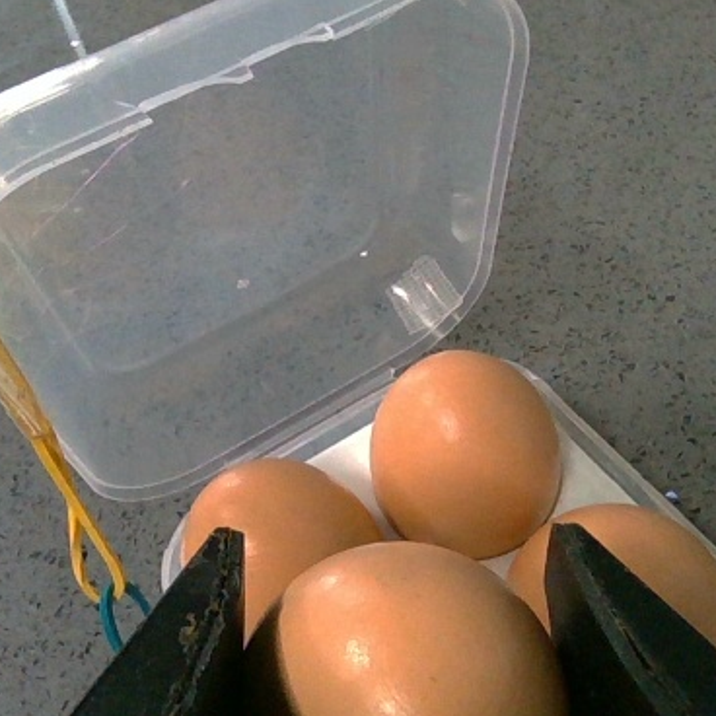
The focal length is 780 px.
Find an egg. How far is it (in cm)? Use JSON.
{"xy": [405, 709], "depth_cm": 7.8}
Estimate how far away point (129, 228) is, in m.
0.153
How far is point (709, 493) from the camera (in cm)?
20.1
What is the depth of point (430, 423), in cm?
15.8
